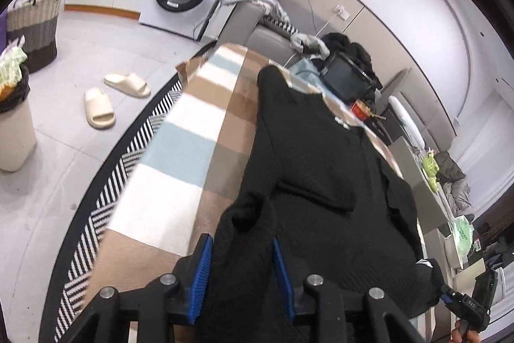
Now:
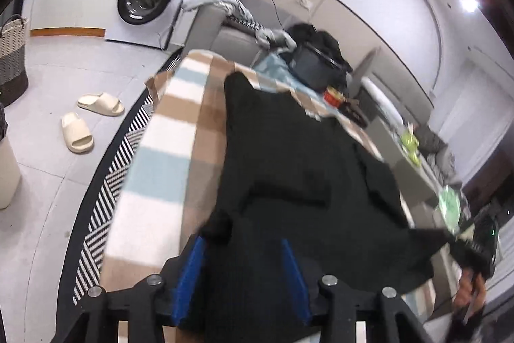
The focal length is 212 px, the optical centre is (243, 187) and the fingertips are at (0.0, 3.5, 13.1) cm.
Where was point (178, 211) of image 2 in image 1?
[196, 195]
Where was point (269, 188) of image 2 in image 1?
[295, 186]
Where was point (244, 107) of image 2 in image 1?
[276, 101]
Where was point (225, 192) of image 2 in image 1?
[249, 182]
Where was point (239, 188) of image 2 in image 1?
[265, 180]
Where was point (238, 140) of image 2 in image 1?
[267, 133]
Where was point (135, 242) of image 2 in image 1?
[143, 219]
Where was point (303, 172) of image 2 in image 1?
[330, 176]
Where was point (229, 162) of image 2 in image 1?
[257, 152]
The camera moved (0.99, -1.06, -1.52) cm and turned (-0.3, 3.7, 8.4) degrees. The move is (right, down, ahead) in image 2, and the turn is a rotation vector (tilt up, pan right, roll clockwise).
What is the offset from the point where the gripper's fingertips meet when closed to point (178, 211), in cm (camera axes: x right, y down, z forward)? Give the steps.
In image 1: (196, 195)
Lens distortion: small
Corrected for the turn = (196, 195) rotated by (0.3, -3.7, -8.4) degrees = (183, 202)
Disparity in y = 202 - 211 = -9 px, too small to triangulate
Depth by eye: about 19.1 cm
Right of the camera: about -6.1 cm
Down from the camera: about 2.2 cm
Offset = (right, down, depth) - fingertips = (-6.1, 2.2, 19.1) - (0.0, 3.5, 13.1) = (-6.1, -1.3, 6.0) cm
If I closed now, would that point be between the fingertips? no
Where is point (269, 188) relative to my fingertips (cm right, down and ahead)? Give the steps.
In image 1: (295, 186)
Lens distortion: small
Corrected for the turn = (295, 186) rotated by (0.3, -3.7, -8.4) degrees = (280, 178)
Disparity in x = 280 - 269 = 11 px
Pixels from centre = 280 - 243 = 37 px
Depth = (focal length * move right - pixels from centre * move ahead) / disparity = (212 * 0.99 - 37 * (-1.52)) / 11 = (209.88 - (-56.24)) / 11 = 266.12 / 11 = 24.2 cm
Right of the camera = (x - centre x) * depth / focal length = (269 - 243) * 24.2 / 212 = 3.0 cm
Down from the camera = (y - centre y) * depth / focal length = (188 - 187) * 24.2 / 212 = 0.1 cm
Offset = (right, down, depth) - fingertips = (3.0, 0.1, 24.2) - (0.0, 3.5, 13.1) = (3.0, -3.4, 11.1) cm
If I closed now, would that point be between the fingertips? no
